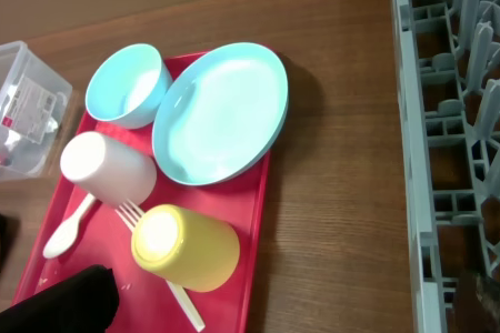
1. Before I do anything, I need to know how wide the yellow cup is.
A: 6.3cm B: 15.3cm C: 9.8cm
A: 6.3cm
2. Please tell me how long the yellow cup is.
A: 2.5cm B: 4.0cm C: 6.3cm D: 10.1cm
D: 10.1cm
